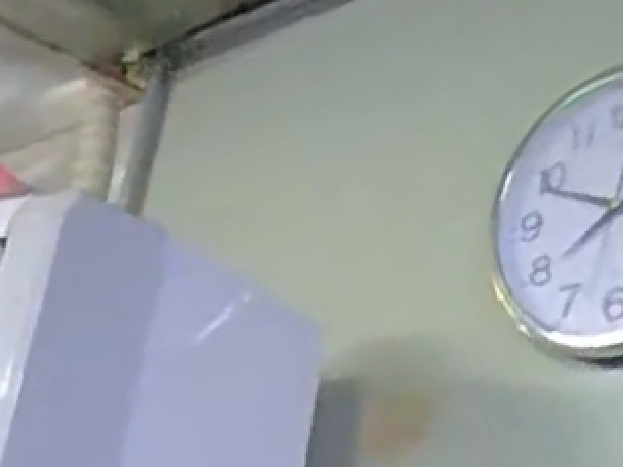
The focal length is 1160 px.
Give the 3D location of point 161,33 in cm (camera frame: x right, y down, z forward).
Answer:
(-20.1, -27.0, 158.2)

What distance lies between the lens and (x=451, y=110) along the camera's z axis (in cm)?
162.0

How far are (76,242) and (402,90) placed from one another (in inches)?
30.04

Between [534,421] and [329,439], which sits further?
[329,439]

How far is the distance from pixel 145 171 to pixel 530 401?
84.8 centimetres

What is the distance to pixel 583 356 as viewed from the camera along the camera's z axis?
41.47 inches

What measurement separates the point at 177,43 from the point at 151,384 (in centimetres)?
51.7

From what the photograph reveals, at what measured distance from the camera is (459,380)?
1228 mm

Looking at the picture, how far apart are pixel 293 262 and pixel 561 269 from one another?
0.81 metres

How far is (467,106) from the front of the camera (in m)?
1.59

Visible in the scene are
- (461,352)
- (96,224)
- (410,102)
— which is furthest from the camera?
(410,102)

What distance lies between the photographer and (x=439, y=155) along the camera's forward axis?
171.0 cm

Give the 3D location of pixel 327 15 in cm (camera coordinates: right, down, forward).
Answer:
(2.2, -28.1, 149.3)

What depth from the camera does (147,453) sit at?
4.272ft

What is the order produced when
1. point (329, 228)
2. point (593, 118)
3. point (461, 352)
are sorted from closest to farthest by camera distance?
point (593, 118)
point (461, 352)
point (329, 228)

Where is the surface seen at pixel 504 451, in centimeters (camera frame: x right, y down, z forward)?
(19.3, 21.8, 114.5)

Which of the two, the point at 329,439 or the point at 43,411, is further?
the point at 329,439

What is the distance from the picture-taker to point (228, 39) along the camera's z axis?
158.2 cm

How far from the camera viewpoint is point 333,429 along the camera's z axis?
4.196 feet

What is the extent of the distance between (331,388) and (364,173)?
1.752ft

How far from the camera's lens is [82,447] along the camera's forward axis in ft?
3.52

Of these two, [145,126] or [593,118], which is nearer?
[593,118]

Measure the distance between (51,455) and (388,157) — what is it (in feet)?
2.66
